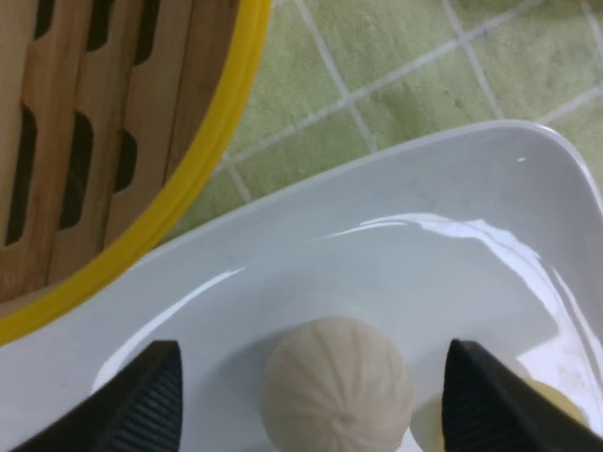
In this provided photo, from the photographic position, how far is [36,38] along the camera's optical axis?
16.4 cm

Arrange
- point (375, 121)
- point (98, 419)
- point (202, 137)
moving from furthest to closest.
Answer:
point (375, 121) → point (202, 137) → point (98, 419)

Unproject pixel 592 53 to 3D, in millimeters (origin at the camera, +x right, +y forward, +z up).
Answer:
(111, 220, 66)

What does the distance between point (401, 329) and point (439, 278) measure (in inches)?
0.94

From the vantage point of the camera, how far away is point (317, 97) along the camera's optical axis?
20.3 cm

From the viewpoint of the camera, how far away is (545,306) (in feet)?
0.733

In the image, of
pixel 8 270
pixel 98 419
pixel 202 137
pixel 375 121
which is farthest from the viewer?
pixel 375 121

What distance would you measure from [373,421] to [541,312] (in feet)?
0.301

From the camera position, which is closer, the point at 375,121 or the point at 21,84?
the point at 21,84

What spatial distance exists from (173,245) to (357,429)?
3.21 inches

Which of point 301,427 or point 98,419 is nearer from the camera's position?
point 98,419

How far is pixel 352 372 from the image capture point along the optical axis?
176mm

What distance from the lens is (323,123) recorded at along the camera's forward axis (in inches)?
8.04

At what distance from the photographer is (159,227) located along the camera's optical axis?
5.57 inches

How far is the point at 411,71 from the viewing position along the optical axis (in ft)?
0.685

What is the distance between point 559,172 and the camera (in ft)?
0.716

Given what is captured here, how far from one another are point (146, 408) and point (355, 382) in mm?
94

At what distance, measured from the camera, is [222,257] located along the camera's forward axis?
0.189 m

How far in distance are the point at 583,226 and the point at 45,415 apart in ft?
0.689

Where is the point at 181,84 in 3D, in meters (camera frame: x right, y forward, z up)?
(-0.036, 0.168, 0.042)

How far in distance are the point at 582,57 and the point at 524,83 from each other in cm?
2.6

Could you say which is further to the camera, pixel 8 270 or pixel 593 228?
pixel 593 228

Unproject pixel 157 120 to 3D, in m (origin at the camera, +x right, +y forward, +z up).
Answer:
(-0.043, 0.169, 0.031)
